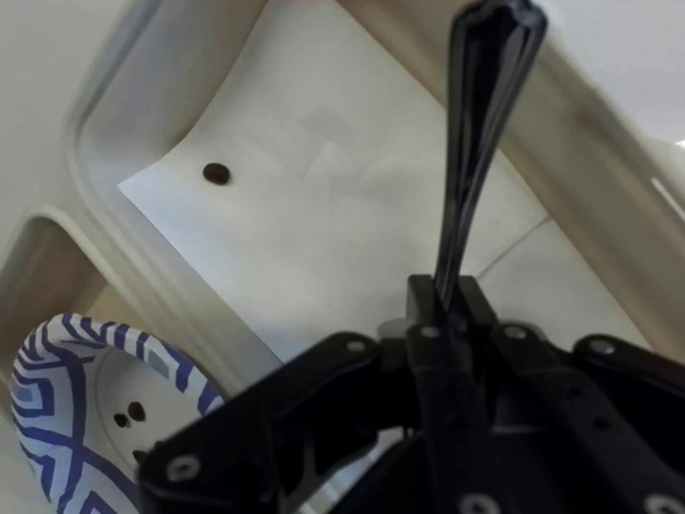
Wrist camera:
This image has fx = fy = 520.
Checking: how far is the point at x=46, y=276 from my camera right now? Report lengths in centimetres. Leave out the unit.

24.9

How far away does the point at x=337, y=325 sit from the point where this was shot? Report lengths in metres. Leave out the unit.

0.218

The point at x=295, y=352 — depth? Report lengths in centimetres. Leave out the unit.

22.4

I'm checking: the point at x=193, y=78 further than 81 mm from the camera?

Yes.

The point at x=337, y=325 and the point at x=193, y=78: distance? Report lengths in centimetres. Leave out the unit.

11.3

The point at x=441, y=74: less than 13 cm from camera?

No.

